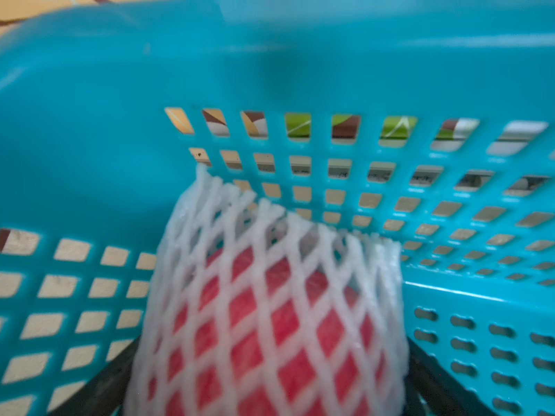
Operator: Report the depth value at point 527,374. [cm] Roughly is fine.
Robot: Around 10 cm
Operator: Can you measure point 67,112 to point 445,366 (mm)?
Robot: Around 164 mm
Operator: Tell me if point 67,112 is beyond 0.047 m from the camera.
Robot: Yes
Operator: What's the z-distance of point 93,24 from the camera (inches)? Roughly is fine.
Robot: Around 2 in
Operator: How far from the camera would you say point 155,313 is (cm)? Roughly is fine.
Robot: Around 7 cm
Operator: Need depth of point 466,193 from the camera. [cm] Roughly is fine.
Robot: Around 6 cm
